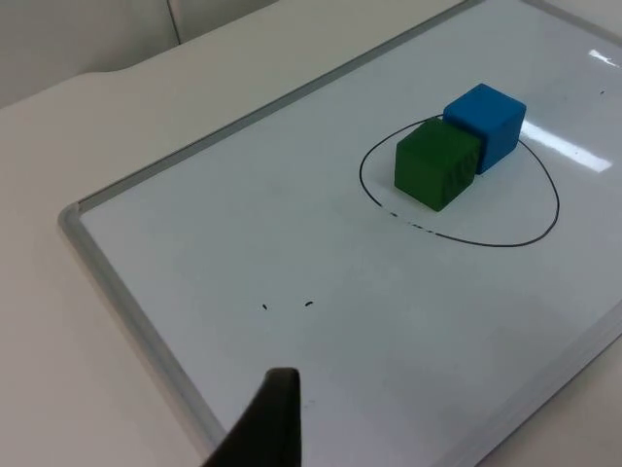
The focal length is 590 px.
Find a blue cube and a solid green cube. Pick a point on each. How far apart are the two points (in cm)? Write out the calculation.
Blue cube: at (489, 114), depth ~ 50.4 cm
Solid green cube: at (437, 156), depth ~ 47.7 cm
Offset across the image ~ 6.2 cm
Depth offset = 50.4 - 47.7 = 2.7 cm
Straight-line distance = sqrt(offset across the image**2 + depth offset**2) = sqrt(6.2**2 + 2.7**2) = 6.8 cm
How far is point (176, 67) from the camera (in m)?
0.692
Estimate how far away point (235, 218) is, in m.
0.524
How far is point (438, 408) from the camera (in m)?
0.397
